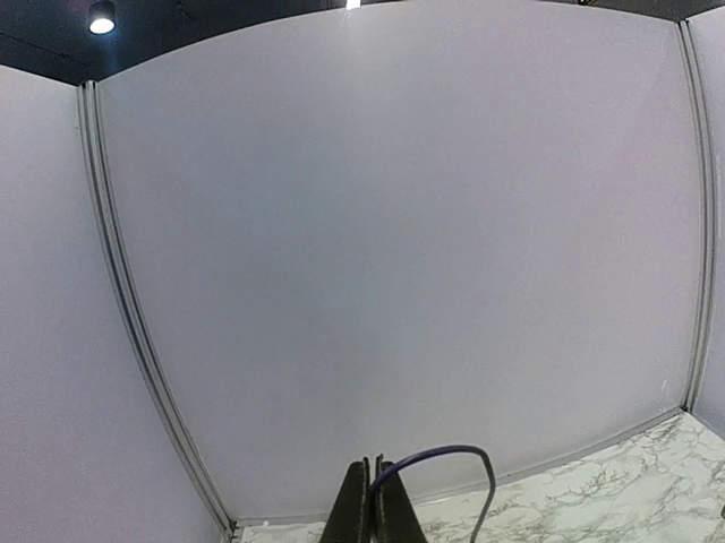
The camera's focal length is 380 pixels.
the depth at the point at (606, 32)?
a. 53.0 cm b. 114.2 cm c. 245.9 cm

a.

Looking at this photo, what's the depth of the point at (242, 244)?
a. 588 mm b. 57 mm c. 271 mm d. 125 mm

a.

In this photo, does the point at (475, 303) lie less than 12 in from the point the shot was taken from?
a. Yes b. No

b.

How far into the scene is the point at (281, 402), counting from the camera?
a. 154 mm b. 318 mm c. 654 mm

c.

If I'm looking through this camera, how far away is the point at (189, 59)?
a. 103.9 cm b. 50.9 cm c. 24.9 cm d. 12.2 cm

b.

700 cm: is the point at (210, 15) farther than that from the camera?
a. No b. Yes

a.

